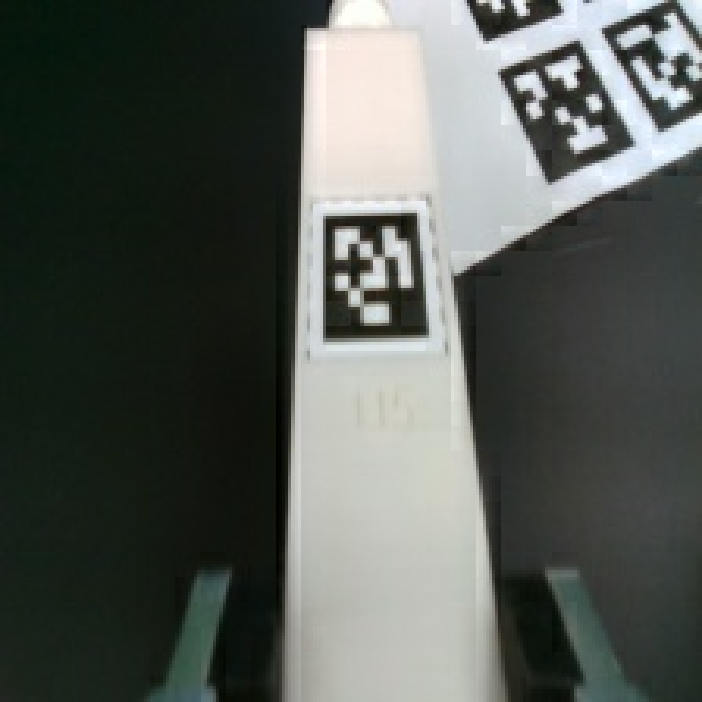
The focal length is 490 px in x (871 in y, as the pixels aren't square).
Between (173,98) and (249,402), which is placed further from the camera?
(173,98)

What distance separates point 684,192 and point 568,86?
60 mm

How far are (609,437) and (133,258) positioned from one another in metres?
0.202

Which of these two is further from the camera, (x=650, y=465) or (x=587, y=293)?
(x=587, y=293)

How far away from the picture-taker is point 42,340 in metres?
0.208

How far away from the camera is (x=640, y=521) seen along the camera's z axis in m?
0.174

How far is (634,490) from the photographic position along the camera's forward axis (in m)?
0.178

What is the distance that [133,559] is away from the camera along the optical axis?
0.175m

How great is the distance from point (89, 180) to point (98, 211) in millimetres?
15

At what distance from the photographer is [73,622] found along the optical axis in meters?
0.169

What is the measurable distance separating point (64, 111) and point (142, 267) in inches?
3.26

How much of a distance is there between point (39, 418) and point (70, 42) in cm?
14.1

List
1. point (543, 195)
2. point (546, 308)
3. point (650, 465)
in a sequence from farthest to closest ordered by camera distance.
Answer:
point (543, 195) → point (546, 308) → point (650, 465)

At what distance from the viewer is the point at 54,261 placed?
0.223 meters

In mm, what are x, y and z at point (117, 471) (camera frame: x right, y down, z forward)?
(-90, 27, 187)

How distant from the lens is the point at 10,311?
0.701 ft

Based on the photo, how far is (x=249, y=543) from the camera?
17.6 centimetres

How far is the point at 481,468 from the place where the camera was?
0.183 m

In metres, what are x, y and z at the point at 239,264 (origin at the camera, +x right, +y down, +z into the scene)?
(-0.051, -0.020, 0.218)

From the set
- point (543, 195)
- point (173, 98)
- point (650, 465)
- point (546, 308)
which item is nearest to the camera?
point (650, 465)

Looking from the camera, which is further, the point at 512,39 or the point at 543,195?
the point at 512,39

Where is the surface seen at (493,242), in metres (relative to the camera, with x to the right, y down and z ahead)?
(0.060, -0.025, 0.217)

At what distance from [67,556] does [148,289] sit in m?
0.069
